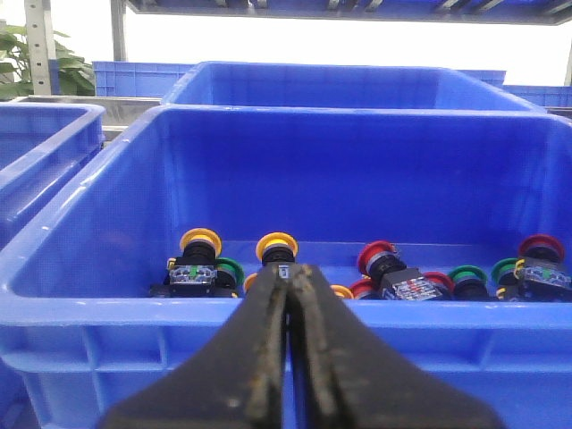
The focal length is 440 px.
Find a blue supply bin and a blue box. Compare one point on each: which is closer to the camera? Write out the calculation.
Blue supply bin: at (223, 84), depth ≈ 75.8 cm
Blue box: at (118, 79), depth ≈ 145.1 cm
Comparison: 75.8 < 145.1
Closer to the camera: blue supply bin
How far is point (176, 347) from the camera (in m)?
0.178
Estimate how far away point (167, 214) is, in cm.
46.1
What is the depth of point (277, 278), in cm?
11.2
